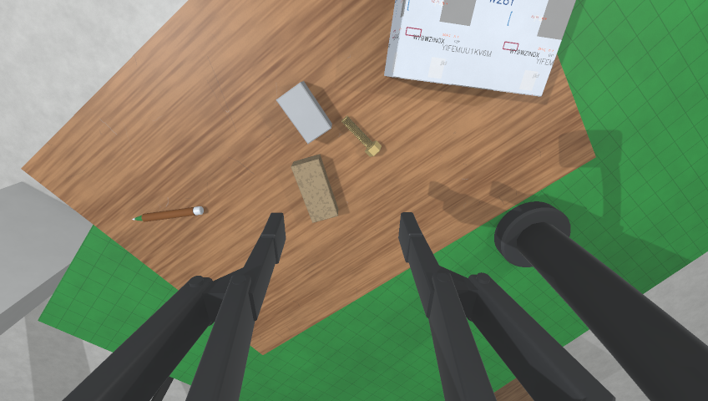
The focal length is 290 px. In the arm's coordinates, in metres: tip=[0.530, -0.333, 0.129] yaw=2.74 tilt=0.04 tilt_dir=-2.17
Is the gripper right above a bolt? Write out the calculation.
Bolt: at (362, 137)
Where the gripper would land: (341, 142)
Offset right in the image ≈ 0.024 m
Offset up in the image ≈ 0.010 m
Image right, in the arm's axes = (cos(yaw), sin(yaw)) = (cos(2.74), sin(2.74)) = (-0.920, 0.391)
Image up, in the arm's axes = (-sin(yaw), cos(yaw)) = (-0.391, -0.920)
Move = offset right × image right + offset up × image up = 0.024 × (-0.920, 0.391) + 0.010 × (-0.391, -0.920) = (-0.026, 0.000) m
Target = tip + move = (0.530, -0.333) + (-0.026, 0.000) = (0.504, -0.333) m
Distance to move = √((-0.026)² + 0.000²) = 0.026 m
Lined up (within 0.02 m)? 0.026 ≥ 0.02, so no
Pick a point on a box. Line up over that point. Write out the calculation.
Box: at (315, 188)
Where the gripper would land: (341, 142)
Offset right in the image ≈ -0.029 m
Offset up in the image ≈ -0.046 m
Image right, in the arm's axes = (cos(yaw), sin(yaw)) = (cos(2.74), sin(2.74)) = (-0.920, 0.391)
Image up, in the arm's axes = (-sin(yaw), cos(yaw)) = (-0.391, -0.920)
Move = offset right × image right + offset up × image up = -0.029 × (-0.920, 0.391) + (-0.046) × (-0.391, -0.920) = (0.045, 0.031) m
Target = tip + move = (0.530, -0.333) + (0.045, 0.031) = (0.575, -0.302) m
Distance to move = √(0.045² + 0.031²) = 0.055 m
Lined up to begin with (within 0.02 m)? 0.055 ≥ 0.02, so no
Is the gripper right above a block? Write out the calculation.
Block: at (305, 112)
Where the gripper would land: (341, 142)
Offset right in the image ≈ -0.035 m
Offset up in the image ≈ 0.037 m
Image right, in the arm's axes = (cos(yaw), sin(yaw)) = (cos(2.74), sin(2.74)) = (-0.920, 0.391)
Image up, in the arm's axes = (-sin(yaw), cos(yaw)) = (-0.391, -0.920)
Move = offset right × image right + offset up × image up = -0.035 × (-0.920, 0.391) + 0.037 × (-0.391, -0.920) = (0.018, -0.048) m
Target = tip + move = (0.530, -0.333) + (0.018, -0.048) = (0.548, -0.381) m
Distance to move = √(0.018² + (-0.048)²) = 0.051 m
Lined up (within 0.02 m)? 0.051 ≥ 0.02, so no
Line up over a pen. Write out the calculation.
Pen: at (170, 214)
Where the gripper would land: (341, 142)
Offset right in the image ≈ -0.203 m
Offset up in the image ≈ -0.085 m
Image right, in the arm's axes = (cos(yaw), sin(yaw)) = (cos(2.74), sin(2.74)) = (-0.920, 0.391)
Image up, in the arm's axes = (-sin(yaw), cos(yaw)) = (-0.391, -0.920)
Move = offset right × image right + offset up × image up = -0.203 × (-0.920, 0.391) + (-0.085) × (-0.391, -0.920) = (0.220, -0.001) m
Target = tip + move = (0.530, -0.333) + (0.220, -0.001) = (0.750, -0.334) m
Distance to move = √(0.220² + (-0.001)²) = 0.220 m
Lined up to begin with (within 0.02 m)? 0.220 ≥ 0.02, so no
